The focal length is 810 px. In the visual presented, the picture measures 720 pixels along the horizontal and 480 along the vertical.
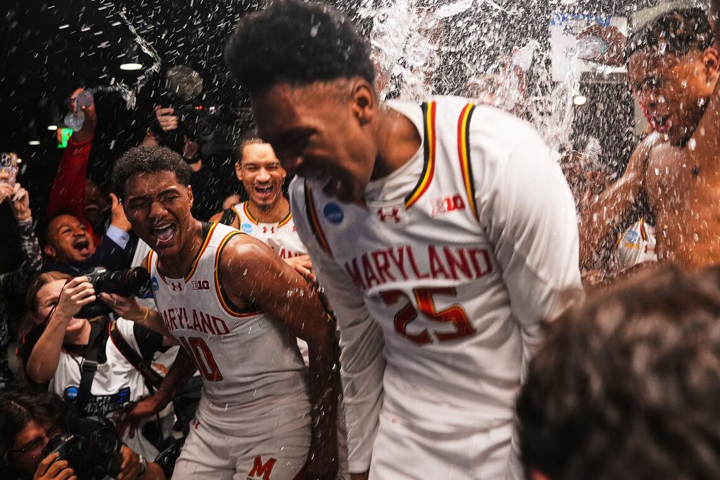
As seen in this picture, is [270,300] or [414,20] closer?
[270,300]

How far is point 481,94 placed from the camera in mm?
4921

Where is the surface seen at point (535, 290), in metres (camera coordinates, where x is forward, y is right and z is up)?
(1.63, 0.35, -0.10)

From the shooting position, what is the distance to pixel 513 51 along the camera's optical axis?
613cm

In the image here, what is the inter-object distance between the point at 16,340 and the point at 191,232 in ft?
6.47

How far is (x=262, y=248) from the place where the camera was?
2.84 m

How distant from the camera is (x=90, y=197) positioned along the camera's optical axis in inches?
202

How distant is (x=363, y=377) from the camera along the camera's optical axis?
2.07 metres

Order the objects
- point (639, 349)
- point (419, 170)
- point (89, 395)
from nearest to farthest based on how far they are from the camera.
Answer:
point (639, 349) → point (419, 170) → point (89, 395)

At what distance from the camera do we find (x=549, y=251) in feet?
5.22

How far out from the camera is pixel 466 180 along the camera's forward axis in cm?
166

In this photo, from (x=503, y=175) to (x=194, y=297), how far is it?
5.30 feet

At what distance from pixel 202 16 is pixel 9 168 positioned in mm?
2976

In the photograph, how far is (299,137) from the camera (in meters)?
1.63

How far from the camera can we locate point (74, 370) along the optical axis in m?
3.68

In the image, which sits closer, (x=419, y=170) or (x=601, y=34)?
(x=419, y=170)

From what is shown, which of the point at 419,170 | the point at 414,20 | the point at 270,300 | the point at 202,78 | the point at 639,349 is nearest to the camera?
the point at 639,349

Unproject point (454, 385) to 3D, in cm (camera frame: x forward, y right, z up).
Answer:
(187, 22, -33)

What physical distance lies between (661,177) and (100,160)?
5.03 metres

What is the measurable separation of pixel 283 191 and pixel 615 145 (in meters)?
2.00

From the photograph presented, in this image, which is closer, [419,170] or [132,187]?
[419,170]

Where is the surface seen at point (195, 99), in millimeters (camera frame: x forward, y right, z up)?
(6021, -1215, 1043)

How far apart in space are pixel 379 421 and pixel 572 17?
14.8 ft
